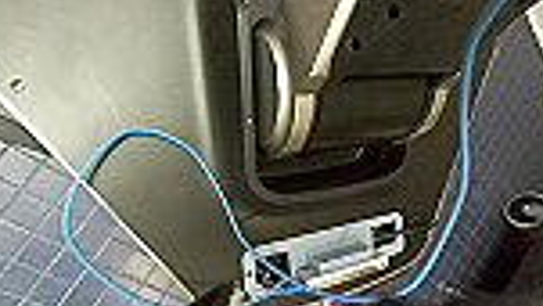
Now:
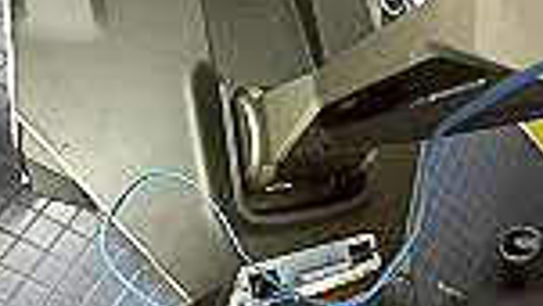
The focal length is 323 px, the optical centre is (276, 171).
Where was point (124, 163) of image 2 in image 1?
[100, 113]
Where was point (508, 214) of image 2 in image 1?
[522, 178]
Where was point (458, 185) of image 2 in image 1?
[478, 145]
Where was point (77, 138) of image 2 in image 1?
[31, 72]
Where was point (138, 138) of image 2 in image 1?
[120, 78]
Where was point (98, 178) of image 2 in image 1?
[65, 132]
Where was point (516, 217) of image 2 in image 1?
[528, 182]
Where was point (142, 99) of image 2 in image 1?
[125, 19]
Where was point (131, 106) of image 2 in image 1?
[109, 29]
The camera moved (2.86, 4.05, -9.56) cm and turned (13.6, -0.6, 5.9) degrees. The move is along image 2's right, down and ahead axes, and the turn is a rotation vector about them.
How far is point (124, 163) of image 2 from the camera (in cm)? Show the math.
Match in image 1: (100, 113)
Lens distortion: small
Corrected for the turn = (100, 113) rotated by (-13.6, 0.6, -5.9) degrees = (105, 208)
Parallax in y = 208 − 163 = 45 px
Pixels from centre = 208 − 171 = 37 px
Depth = (focal length × move down − pixels from centre × move ahead) ÷ parallax = (323 × 4.05 − 37 × (-9.56)) ÷ 45 = (1308.15 − (-353.72)) ÷ 45 = 1661.87 ÷ 45 = 36.9 cm
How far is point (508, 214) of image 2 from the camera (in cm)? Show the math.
Match in image 1: (522, 178)
Lens distortion: small
Corrected for the turn = (522, 178) rotated by (-13.6, 0.6, -5.9) degrees = (537, 230)
Parallax in x = 537 − 508 = 29 px
Pixels from centre = 537 − 276 = 261 px
Depth = (focal length × move right − pixels from centre × move ahead) ÷ parallax = (323 × 2.86 − 261 × (-9.56)) ÷ 29 = (923.78 − (-2495.16)) ÷ 29 = 3418.94 ÷ 29 = 117.9 cm
